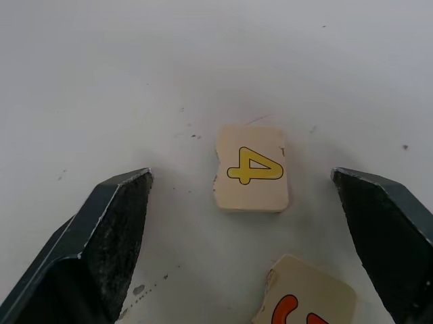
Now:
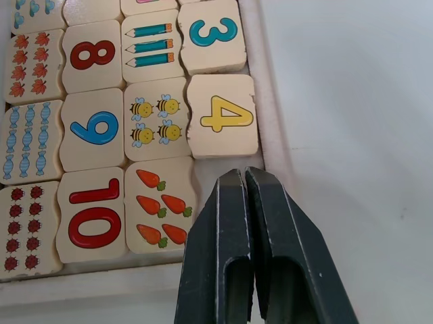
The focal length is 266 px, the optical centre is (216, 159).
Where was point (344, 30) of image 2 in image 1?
[46, 38]
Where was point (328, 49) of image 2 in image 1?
[28, 54]
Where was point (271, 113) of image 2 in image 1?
out of view
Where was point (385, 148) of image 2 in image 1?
[66, 123]
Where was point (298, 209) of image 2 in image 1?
on the gripper
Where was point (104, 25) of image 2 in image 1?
out of view
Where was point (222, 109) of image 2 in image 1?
moved
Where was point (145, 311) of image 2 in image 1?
out of view
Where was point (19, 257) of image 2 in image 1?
out of view
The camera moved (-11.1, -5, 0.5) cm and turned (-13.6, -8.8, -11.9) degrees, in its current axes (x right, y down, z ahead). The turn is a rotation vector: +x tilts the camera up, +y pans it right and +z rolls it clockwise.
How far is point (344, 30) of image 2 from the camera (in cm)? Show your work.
Match in image 1: (46, 38)
Lens distortion: small
Corrected for the turn = (46, 38) rotated by (13.6, 8.8, 11.9) degrees = (113, -68)
Shift in x = 113 - 344 = -231 px
Pixels from centre = 113 - 216 = -103 px
Depth = (focal length * move right - pixels from centre * move ahead) / shift = (266 * (-11.1) - (-103) * 0.5) / (-231) = (-2952.6 - (-51.5)) / (-231) = -2901.1 / (-231) = 12.6 cm
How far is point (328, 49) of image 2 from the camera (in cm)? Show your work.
Match in image 1: (28, 54)
Lens distortion: small
Corrected for the turn = (28, 54) rotated by (13.6, 8.8, 11.9) degrees = (94, -50)
Shift in x = 94 - 328 = -234 px
Pixels from centre = 94 - 216 = -122 px
Depth = (focal length * move right - pixels from centre * move ahead) / shift = (266 * (-11.1) - (-122) * 0.5) / (-234) = (-2952.6 - (-61)) / (-234) = -2891.6 / (-234) = 12.4 cm
